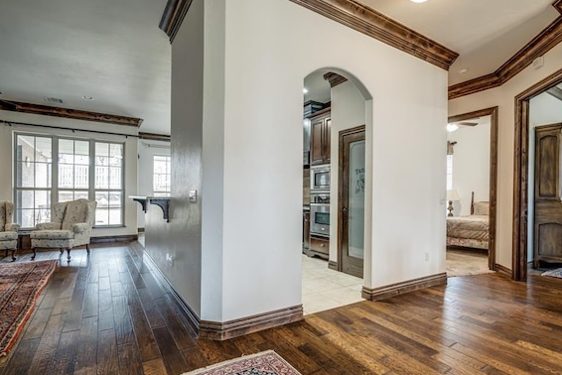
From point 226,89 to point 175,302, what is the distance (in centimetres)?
214

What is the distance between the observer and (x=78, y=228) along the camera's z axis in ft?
17.5

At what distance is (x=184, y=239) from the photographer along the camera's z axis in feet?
9.36

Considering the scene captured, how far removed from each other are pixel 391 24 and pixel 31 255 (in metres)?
6.90

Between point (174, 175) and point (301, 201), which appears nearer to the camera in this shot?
point (301, 201)

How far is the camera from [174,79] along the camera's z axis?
3.39 meters

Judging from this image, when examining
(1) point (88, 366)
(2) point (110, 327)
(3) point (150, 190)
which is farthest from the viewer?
(3) point (150, 190)

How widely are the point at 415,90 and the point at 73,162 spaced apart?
717 centimetres

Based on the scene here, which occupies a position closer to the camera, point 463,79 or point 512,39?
point 512,39

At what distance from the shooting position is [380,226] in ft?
10.8

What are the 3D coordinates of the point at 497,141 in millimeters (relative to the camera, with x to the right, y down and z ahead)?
(3321, -702, 4518)

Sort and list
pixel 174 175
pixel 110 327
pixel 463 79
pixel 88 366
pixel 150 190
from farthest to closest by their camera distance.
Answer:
pixel 150 190, pixel 463 79, pixel 174 175, pixel 110 327, pixel 88 366

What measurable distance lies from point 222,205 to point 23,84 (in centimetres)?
534

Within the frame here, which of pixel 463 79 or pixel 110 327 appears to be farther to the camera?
pixel 463 79

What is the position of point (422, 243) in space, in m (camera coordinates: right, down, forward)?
(1.76, 0.70, 3.65)

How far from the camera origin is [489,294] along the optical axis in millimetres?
3384

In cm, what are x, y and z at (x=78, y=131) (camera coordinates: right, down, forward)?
(-460, -127, 687)

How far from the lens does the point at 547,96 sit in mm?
4939

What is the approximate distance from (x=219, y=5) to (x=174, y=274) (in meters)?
2.59

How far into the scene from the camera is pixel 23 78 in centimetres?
503

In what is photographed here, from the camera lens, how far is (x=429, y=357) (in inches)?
79.1

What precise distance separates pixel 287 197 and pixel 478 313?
2.17m

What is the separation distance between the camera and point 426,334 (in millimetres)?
2361
